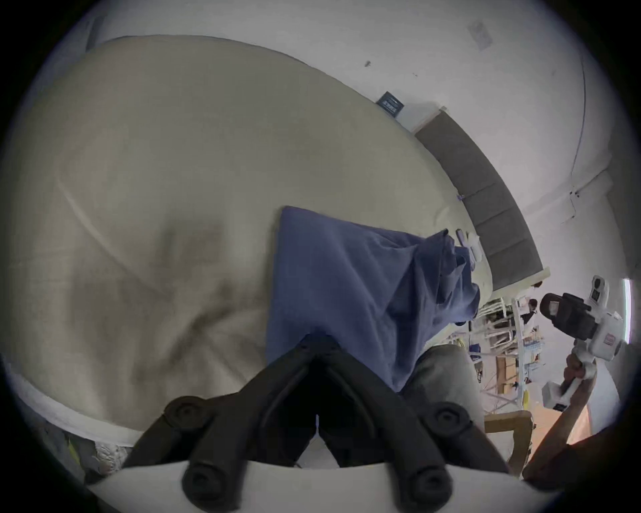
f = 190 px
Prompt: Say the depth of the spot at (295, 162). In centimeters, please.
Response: 21.2 cm.

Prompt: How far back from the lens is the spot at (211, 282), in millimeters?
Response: 118 mm.

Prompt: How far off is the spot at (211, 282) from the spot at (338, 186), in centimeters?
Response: 19.5 cm.

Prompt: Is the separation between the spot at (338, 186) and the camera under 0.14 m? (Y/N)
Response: N.

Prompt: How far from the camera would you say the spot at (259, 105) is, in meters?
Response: 0.223 m.

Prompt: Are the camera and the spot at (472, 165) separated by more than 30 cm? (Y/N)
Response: Y.

